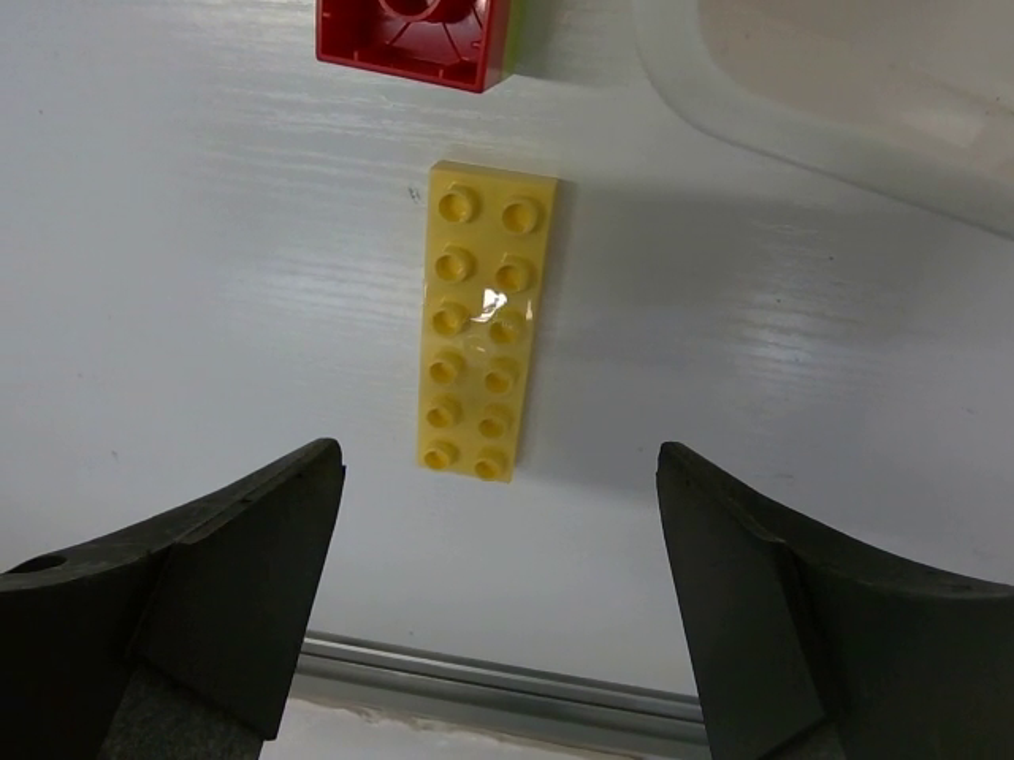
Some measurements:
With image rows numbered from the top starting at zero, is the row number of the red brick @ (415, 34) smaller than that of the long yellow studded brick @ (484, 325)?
yes
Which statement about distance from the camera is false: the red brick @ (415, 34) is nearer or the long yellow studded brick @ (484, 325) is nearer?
the long yellow studded brick is nearer
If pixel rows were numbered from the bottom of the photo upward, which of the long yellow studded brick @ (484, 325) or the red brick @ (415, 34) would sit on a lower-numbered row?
the long yellow studded brick
